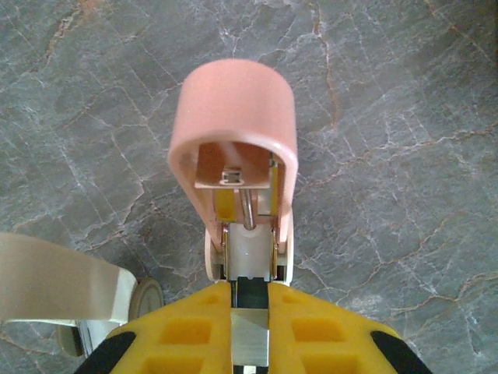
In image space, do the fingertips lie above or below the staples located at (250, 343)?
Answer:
above
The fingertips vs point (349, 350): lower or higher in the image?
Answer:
higher
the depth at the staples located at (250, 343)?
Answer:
9.4 cm
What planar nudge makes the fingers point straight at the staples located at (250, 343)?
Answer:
left: 0.1 cm and down: 1.3 cm
